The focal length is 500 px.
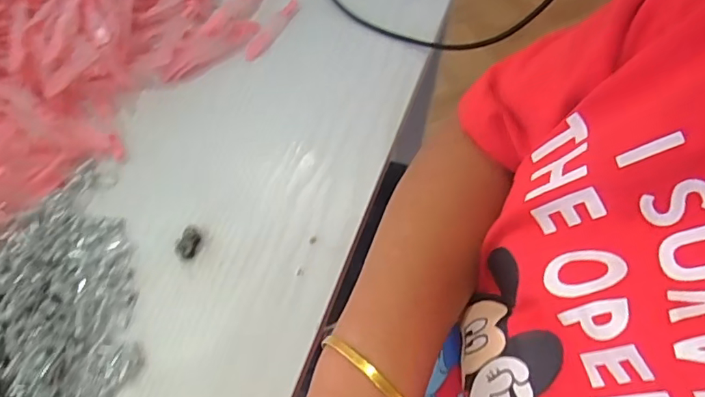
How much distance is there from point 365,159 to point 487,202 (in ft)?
0.464

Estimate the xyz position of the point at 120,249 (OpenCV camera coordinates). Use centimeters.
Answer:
(-17.3, 3.8, 36.9)

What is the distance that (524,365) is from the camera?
0.246 metres

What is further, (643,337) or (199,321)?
(199,321)

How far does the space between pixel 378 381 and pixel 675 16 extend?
8.28 inches

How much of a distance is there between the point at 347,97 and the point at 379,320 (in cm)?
24.0

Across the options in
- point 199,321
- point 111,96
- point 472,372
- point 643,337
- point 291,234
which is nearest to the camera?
point 643,337

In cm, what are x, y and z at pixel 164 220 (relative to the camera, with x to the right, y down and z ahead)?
(-14.6, 1.7, 38.5)

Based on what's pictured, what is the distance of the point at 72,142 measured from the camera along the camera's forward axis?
0.395 metres

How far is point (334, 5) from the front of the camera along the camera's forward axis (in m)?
0.489

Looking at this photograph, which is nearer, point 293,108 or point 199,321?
point 199,321

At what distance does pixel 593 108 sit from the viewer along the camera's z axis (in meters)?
0.246

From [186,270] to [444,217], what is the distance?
0.644 ft

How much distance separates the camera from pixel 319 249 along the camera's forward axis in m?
0.372

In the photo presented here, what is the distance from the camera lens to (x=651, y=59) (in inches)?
8.78

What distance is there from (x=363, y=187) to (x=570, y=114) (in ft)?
0.590

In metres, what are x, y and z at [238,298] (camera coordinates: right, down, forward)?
(-0.081, 0.071, 0.353)

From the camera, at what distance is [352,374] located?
242 mm

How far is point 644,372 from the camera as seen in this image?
197 mm

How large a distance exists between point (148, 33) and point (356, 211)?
10.20 inches

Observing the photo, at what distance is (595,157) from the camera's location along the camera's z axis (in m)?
0.234

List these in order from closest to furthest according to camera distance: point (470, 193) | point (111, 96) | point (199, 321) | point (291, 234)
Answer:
point (470, 193) < point (199, 321) < point (291, 234) < point (111, 96)

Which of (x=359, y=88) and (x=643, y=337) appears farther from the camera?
(x=359, y=88)
